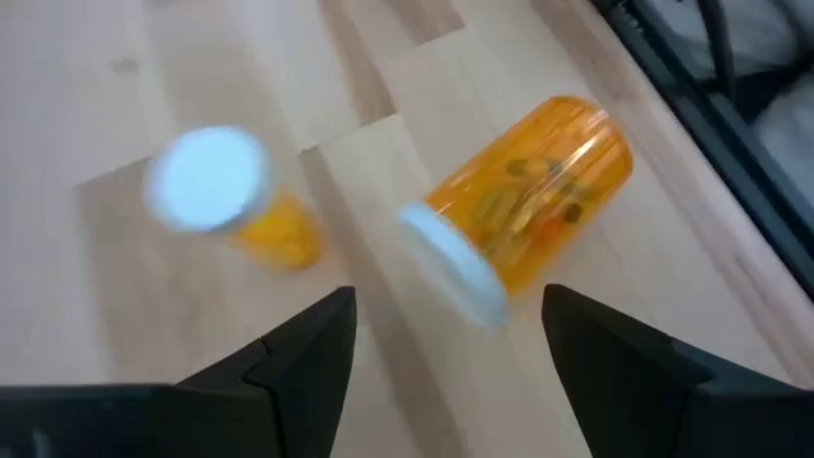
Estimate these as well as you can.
How should the jaws travel relative to themselves to get to the toppled big orange bottle located at 528,204?
Answer: Right 0.021 metres / up 0.025 metres / forward 0.011 metres.
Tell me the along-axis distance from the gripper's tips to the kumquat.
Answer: This photo doesn't show any kumquat.
